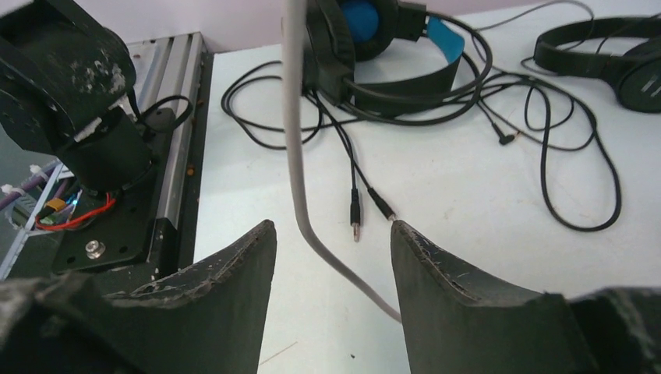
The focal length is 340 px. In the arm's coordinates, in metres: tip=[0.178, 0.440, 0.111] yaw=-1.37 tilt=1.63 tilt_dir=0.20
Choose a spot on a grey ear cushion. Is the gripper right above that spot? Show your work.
Grey ear cushion: at (338, 27)
Going straight down, the gripper lands at: (345, 317)
Gap right in the picture ≈ 0.004 m
Gap up in the picture ≈ 0.246 m
Picture right, in the arm's axes = (cos(yaw), sin(yaw)) = (cos(-1.37), sin(-1.37)) = (0.199, -0.980)
Picture up, in the arm's axes = (-sin(yaw), cos(yaw)) = (0.980, 0.199)
Move = gap right × picture right + gap up × picture up = 0.004 × (0.199, -0.980) + 0.246 × (0.980, 0.199) = (0.242, 0.045) m
New position = tip + move = (0.178, 0.440) + (0.242, 0.045) = (0.420, 0.485) m
Distance to move = √(0.242² + 0.045²) = 0.246 m
Lined up (within 0.02 m)? 0.246 ≥ 0.02, so no
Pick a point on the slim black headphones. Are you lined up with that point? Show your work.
Slim black headphones: at (630, 72)
Going straight down, the gripper lands at: (345, 317)
Gap right in the picture ≈ 0.270 m
Gap up in the picture ≈ 0.199 m
Picture right, in the arm's axes = (cos(yaw), sin(yaw)) = (cos(-1.37), sin(-1.37)) = (0.199, -0.980)
Picture up, in the arm's axes = (-sin(yaw), cos(yaw)) = (0.980, 0.199)
Move = gap right × picture right + gap up × picture up = 0.270 × (0.199, -0.980) + 0.199 × (0.980, 0.199) = (0.249, -0.225) m
New position = tip + move = (0.178, 0.440) + (0.249, -0.225) = (0.427, 0.215) m
Distance to move = √(0.249² + (-0.225)²) = 0.336 m
Lined up (within 0.02 m)? 0.336 ≥ 0.02, so no
